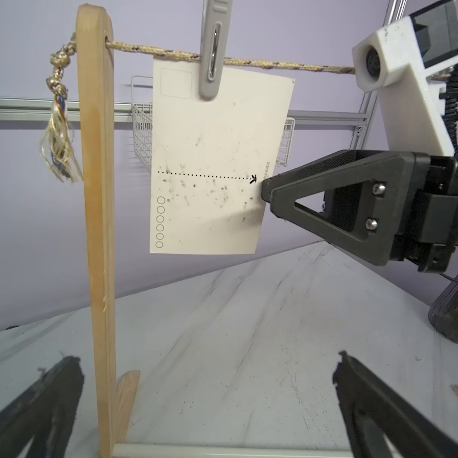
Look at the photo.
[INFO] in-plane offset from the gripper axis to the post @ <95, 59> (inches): left: 2.6 / up: 4.0
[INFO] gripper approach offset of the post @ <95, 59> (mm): 105
